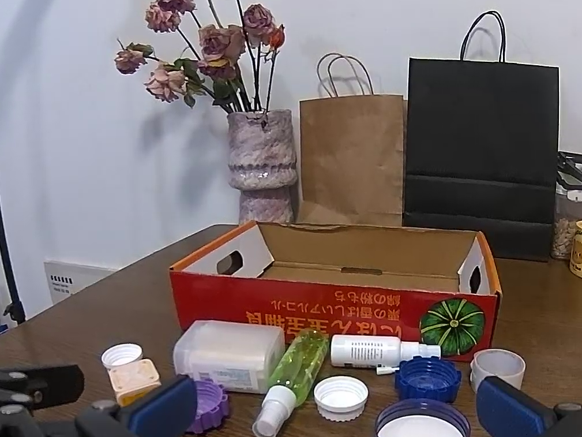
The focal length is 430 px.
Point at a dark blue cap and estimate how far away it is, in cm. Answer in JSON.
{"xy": [427, 379], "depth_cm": 34.1}
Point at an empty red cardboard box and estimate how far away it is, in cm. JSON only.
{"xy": [331, 306], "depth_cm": 39.5}
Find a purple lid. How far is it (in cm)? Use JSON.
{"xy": [207, 404], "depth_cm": 30.8}
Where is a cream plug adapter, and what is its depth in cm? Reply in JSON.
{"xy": [135, 378], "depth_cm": 30.8}
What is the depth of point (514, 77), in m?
0.595
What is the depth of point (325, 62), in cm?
77.5
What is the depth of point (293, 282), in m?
0.395
